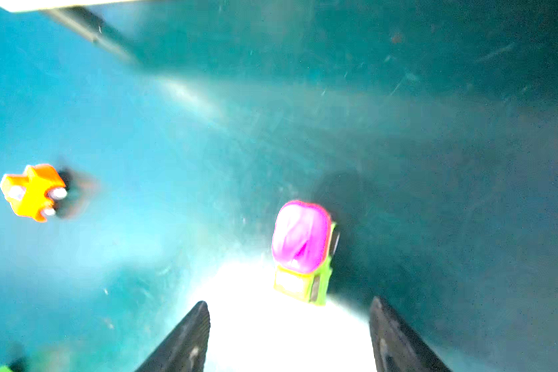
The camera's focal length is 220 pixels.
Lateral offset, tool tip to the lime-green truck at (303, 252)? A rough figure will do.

right by 1cm

